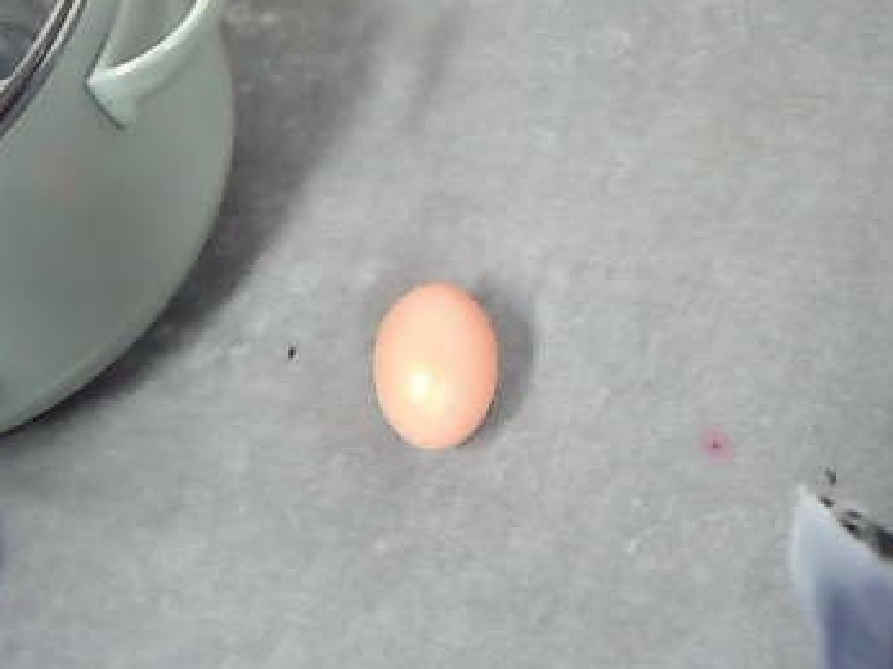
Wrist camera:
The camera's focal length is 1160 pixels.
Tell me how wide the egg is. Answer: About 42mm.
